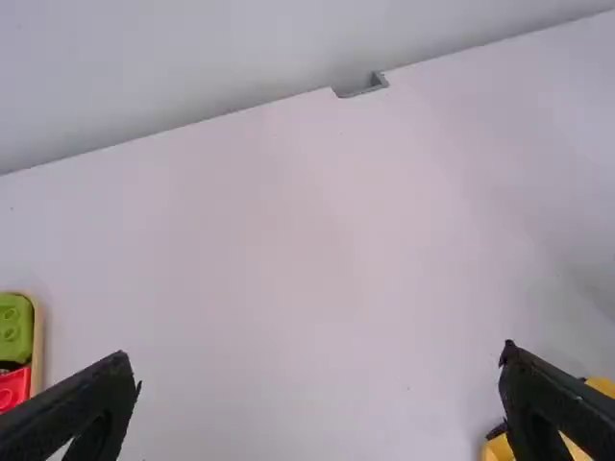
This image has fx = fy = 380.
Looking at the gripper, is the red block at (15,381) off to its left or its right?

Left

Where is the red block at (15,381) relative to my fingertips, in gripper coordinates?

Left: 20.6 cm, down: 13.1 cm, forward: 11.5 cm

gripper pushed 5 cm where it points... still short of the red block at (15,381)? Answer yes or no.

Yes

